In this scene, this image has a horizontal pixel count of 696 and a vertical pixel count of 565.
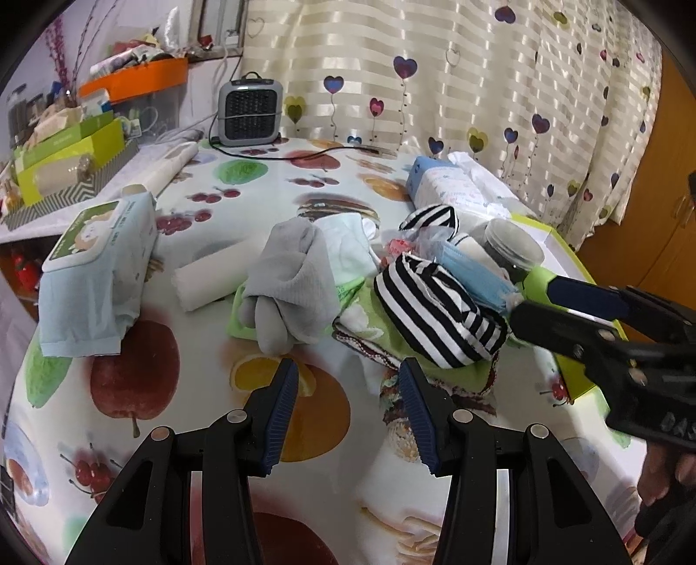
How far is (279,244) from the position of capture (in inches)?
5.89

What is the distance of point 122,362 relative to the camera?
0.452ft

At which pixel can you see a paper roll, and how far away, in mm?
(209, 278), 178 mm

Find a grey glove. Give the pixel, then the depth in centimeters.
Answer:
(289, 283), 13.3 centimeters

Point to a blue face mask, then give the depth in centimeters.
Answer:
(472, 274), 16.8 centimeters

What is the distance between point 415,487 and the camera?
12.5cm

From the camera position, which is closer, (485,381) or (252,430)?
(252,430)

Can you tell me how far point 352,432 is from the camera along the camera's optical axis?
145 mm

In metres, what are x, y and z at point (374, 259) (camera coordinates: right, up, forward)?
(0.021, 0.028, 0.210)

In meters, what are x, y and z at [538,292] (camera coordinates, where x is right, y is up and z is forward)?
(0.156, 0.003, 0.179)

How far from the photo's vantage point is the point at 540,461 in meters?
0.05

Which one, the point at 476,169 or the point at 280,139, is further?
the point at 280,139

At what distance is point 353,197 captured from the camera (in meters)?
0.33

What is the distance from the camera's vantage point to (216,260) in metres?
0.19

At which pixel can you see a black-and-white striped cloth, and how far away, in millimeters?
[440,313], 141 millimeters

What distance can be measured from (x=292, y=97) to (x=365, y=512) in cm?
71.4

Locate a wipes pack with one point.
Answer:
(100,270)

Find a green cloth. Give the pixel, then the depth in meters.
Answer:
[361,313], 0.164 meters

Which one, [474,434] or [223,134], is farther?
[223,134]

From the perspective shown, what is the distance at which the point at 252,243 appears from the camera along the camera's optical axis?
0.678ft

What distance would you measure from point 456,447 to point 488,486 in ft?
0.07

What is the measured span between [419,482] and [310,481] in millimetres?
65

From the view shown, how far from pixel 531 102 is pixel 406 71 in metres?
0.39
